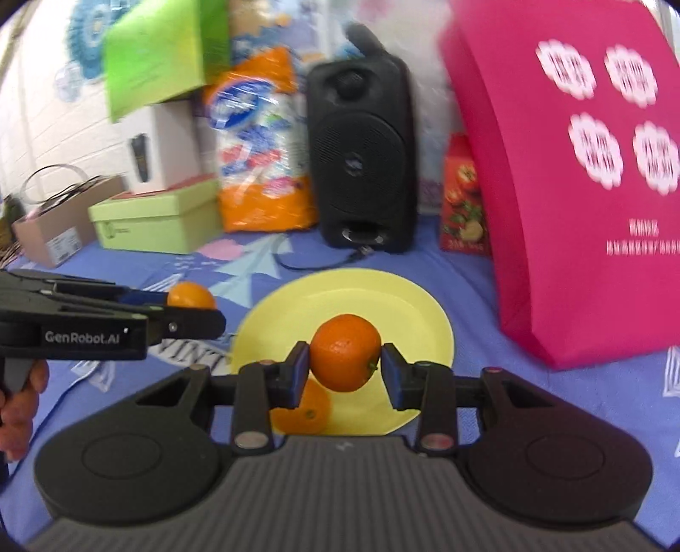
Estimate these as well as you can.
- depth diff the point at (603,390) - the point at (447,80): -17.4 cm
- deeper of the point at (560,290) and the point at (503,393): The point at (560,290)
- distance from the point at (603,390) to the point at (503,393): 20.5 cm
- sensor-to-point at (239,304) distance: 31.9 cm
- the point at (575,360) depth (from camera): 19.2 cm
